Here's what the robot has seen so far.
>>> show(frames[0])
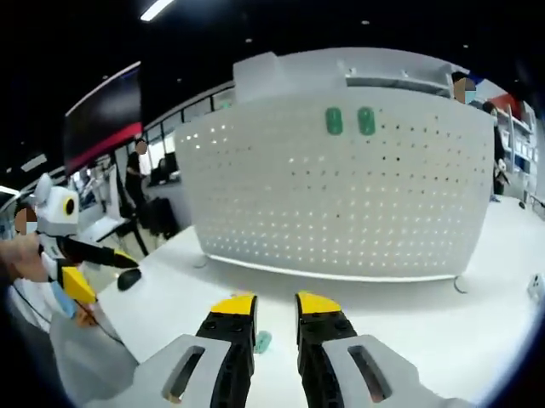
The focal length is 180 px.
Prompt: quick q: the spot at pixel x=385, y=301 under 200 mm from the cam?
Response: No.

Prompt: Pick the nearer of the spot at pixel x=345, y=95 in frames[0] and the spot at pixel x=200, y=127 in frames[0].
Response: The spot at pixel x=345, y=95 in frames[0].

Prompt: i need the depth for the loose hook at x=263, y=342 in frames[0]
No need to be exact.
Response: 237 mm.

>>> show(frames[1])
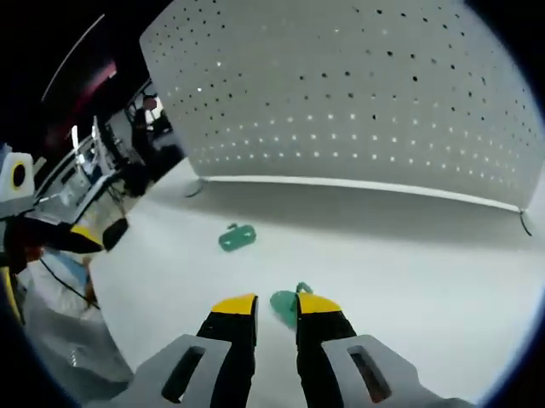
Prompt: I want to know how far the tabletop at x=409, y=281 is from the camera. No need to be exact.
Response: 125 mm.

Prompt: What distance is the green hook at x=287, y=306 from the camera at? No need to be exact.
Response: 138 mm.

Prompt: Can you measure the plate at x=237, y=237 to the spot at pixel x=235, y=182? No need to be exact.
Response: 154 mm.

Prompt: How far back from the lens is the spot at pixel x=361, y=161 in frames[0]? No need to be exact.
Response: 256 mm.

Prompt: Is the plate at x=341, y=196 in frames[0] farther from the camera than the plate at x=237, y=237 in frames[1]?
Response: Yes.

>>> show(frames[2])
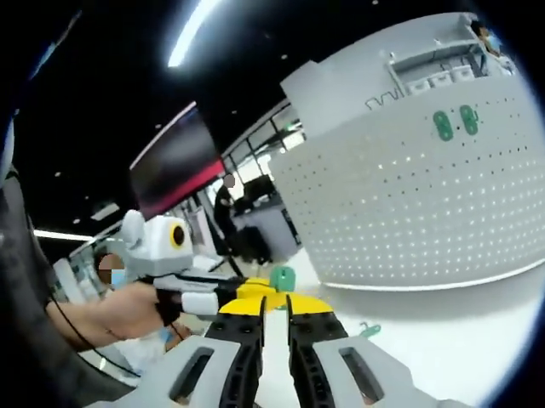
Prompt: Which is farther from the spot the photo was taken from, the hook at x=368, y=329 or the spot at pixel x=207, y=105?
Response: The spot at pixel x=207, y=105.

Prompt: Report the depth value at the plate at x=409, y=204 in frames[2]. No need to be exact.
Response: 241 mm.

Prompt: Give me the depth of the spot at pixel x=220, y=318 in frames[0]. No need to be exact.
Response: 72 mm.

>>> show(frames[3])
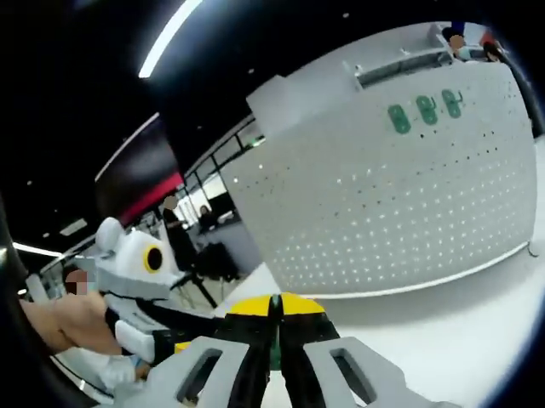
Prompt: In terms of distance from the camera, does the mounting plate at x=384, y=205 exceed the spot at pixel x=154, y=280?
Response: Yes.

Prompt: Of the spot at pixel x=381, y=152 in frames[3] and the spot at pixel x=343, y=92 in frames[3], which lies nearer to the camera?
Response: The spot at pixel x=381, y=152 in frames[3].

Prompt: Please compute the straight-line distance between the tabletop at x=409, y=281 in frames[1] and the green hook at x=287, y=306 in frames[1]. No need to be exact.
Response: 116 mm.

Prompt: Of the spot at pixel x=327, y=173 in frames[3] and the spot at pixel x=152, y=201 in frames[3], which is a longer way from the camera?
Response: The spot at pixel x=152, y=201 in frames[3].

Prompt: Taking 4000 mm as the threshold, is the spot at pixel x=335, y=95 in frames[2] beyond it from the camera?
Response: No.

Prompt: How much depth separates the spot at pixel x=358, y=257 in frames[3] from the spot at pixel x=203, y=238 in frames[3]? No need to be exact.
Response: 2614 mm.

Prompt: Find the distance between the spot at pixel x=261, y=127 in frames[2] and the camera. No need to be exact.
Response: 4079 mm.

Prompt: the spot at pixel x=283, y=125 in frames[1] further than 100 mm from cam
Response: Yes.

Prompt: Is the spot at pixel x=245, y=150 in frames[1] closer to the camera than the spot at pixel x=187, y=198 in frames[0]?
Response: Yes.

